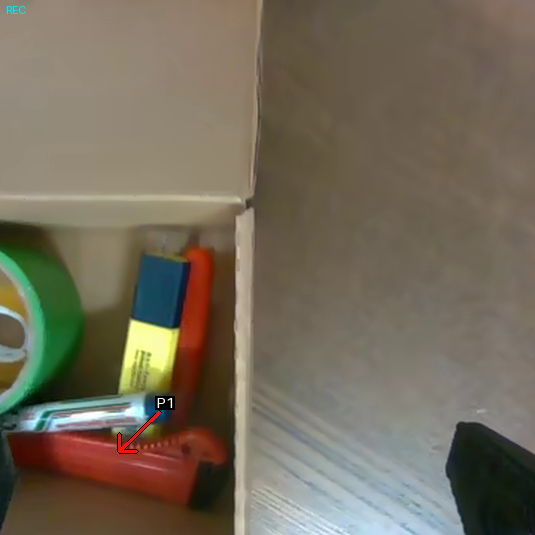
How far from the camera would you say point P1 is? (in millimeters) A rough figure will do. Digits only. 228
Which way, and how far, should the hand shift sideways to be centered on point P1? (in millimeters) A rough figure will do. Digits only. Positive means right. -55
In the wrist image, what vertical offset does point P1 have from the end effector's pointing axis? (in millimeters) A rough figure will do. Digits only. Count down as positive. 104
